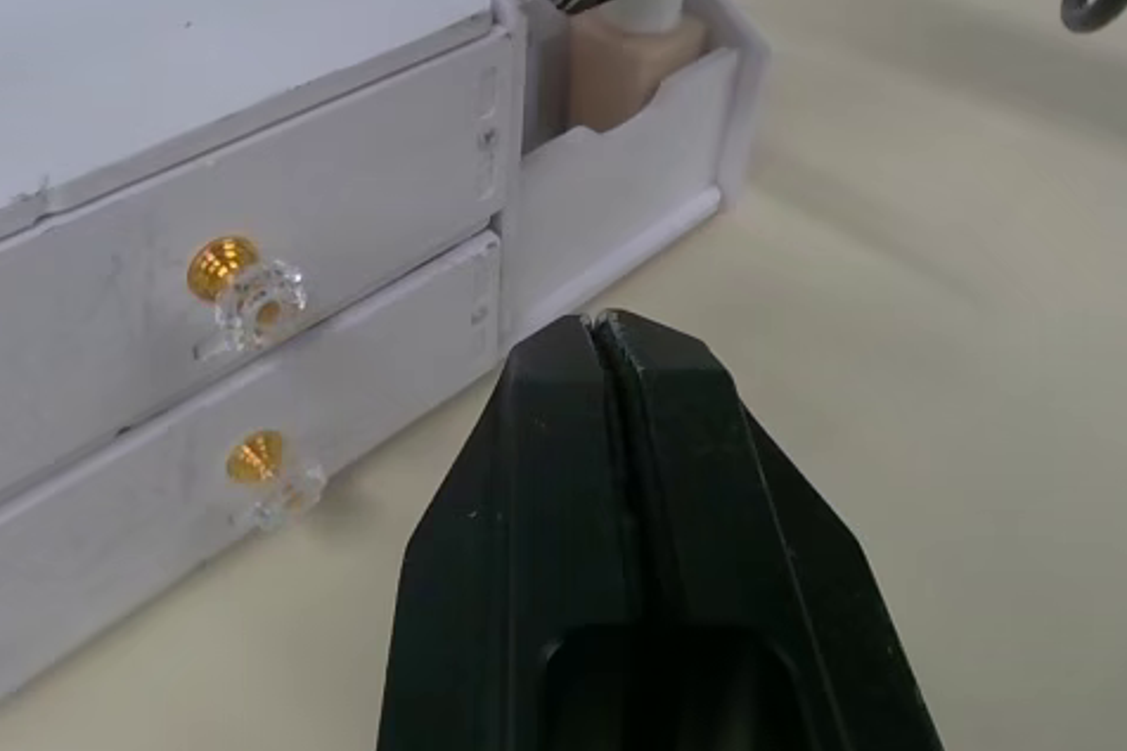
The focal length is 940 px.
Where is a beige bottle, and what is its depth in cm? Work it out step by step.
Pixel: (638, 39)
Endpoints: (568, 85), (697, 21)
Size in the image = sqrt((697 - 568)**2 + (85 - 21)**2) = 144 px
Actual size ~ 4.5 cm
Depth = focal length * actual size / size in the image = 940 * 4.5 / 144 = 29.4 cm
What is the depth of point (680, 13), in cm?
28.8
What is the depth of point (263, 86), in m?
0.182
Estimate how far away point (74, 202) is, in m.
0.155
